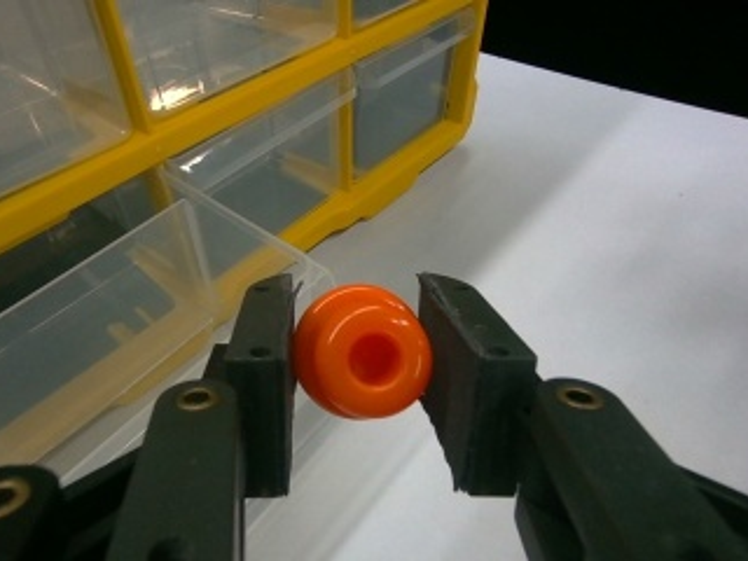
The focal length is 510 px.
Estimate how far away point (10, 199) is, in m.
0.174
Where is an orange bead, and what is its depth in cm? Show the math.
Position in the image: (361, 351)
Opposite edges: (362, 286), (362, 417)
Size in pixels = 417 - 286 = 131 px
Physical size ~ 2.2 cm
Depth = focal length * physical size / size in pixels = 510 * 2.2 / 131 = 8.6 cm
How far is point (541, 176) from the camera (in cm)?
37.2
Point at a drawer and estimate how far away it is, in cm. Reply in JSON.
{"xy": [71, 340], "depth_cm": 18.8}
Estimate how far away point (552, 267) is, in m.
0.304
